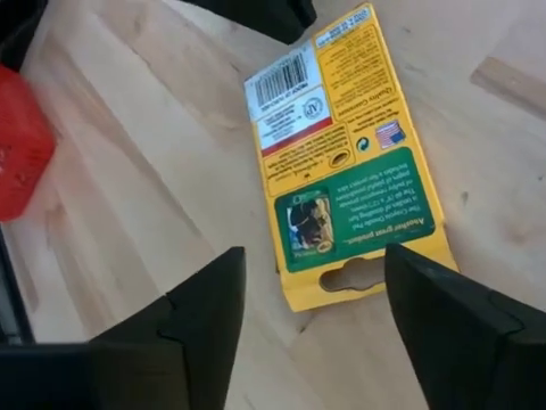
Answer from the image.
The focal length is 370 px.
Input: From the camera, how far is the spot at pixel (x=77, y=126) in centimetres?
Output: That's 31.0cm.
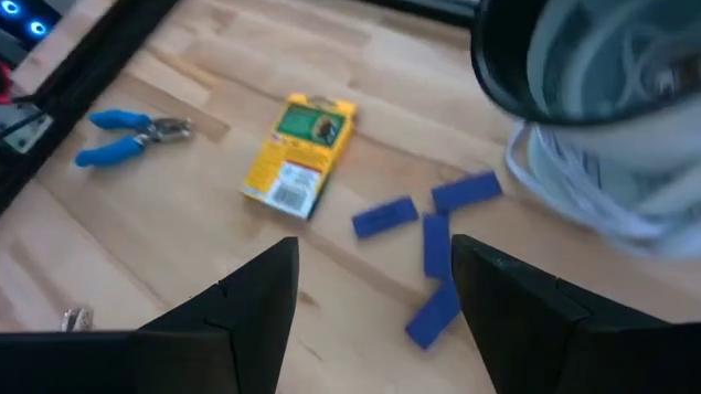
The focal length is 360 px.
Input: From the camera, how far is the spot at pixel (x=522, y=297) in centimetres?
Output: That's 7.4cm.
